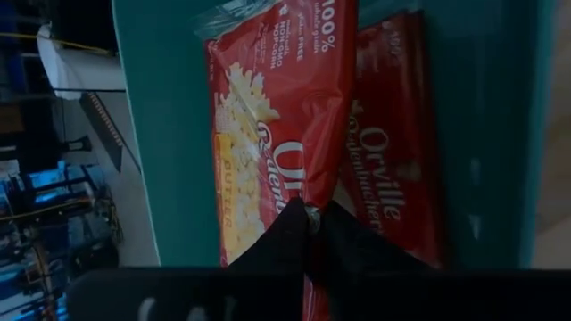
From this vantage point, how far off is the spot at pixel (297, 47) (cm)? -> That's 10.2 cm.
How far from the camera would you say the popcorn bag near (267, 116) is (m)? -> Close to 0.111 m.
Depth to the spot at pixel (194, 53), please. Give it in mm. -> That's 186 mm.
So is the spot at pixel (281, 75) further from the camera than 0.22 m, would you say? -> No
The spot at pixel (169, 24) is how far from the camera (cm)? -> Roughly 17.4 cm from the viewpoint.
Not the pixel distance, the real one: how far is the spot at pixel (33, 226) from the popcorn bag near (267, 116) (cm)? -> It's about 434.9 cm.
